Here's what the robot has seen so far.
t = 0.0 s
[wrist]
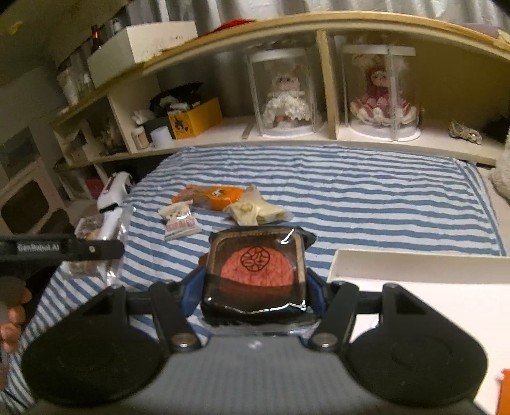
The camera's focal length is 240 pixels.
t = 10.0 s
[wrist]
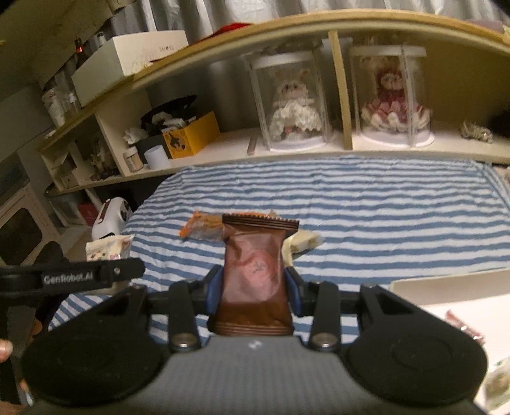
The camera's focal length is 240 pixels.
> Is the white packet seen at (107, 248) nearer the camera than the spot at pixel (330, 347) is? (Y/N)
N
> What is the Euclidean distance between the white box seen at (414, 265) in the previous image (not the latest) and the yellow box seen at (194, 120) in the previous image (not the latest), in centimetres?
72.8
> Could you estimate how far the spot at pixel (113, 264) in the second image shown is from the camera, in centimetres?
13.9
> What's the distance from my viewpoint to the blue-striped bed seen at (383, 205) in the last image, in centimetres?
34.0
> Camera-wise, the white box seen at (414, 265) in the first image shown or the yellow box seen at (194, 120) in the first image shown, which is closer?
white box
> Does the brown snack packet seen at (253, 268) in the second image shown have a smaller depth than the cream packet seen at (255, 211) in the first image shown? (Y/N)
Y
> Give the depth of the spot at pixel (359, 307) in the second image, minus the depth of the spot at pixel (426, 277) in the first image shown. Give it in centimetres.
-15.4
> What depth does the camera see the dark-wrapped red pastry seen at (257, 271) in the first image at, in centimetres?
12.5
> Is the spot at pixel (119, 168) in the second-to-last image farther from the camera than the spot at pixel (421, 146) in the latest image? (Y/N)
Y
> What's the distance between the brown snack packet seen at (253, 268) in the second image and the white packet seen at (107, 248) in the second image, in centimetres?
14.6
